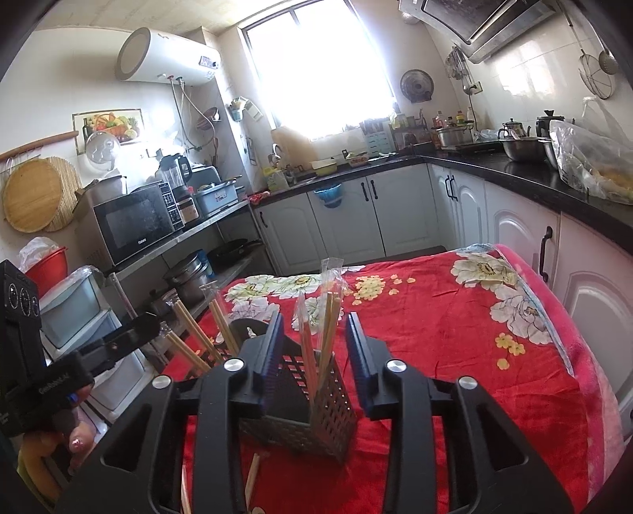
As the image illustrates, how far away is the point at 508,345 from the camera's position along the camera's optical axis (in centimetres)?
23.5

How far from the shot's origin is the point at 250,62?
1734 millimetres

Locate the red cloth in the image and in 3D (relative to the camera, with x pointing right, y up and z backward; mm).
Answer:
(454, 336), at (202, -111, -296)

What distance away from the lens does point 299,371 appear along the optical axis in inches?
9.38

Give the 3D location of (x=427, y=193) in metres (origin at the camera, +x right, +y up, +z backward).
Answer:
(0.730, 0.432, -1.413)

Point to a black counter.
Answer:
[533, 178]

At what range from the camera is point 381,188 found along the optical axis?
1.474 m

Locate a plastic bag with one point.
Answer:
(594, 157)

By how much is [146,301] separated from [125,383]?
0.553m

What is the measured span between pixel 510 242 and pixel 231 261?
1512mm

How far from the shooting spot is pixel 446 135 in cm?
114.6

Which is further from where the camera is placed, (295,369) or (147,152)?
(147,152)

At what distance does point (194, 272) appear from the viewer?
1.115m

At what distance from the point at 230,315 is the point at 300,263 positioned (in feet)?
4.323

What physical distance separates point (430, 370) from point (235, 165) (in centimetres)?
204.3

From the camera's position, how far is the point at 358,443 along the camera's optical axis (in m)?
0.206

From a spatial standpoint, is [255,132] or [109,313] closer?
[109,313]

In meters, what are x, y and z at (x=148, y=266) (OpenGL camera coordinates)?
(-0.985, -0.041, -1.201)

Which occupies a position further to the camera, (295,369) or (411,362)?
(411,362)

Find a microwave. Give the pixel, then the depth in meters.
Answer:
(134, 225), 0.827 meters

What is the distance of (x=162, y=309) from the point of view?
42.76 inches
